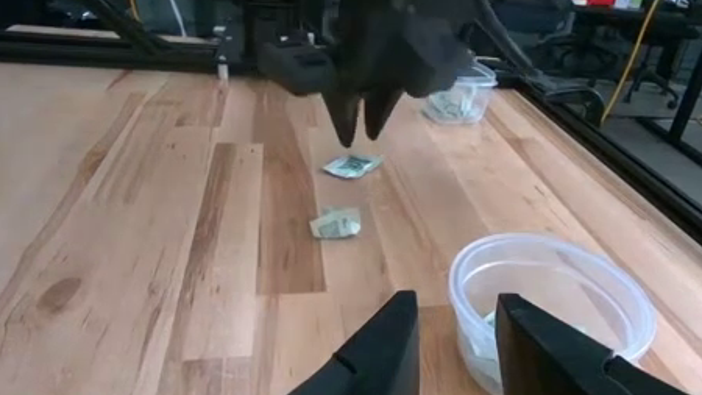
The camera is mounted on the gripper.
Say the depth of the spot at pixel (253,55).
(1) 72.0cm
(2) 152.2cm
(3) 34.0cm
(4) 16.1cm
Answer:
(1)
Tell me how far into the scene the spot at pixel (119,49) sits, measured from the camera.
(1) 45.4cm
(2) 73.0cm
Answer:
(2)
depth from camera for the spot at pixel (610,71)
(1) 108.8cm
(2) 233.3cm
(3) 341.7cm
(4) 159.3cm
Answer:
(3)
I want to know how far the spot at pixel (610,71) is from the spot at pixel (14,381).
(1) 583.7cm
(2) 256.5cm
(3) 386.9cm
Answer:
(3)
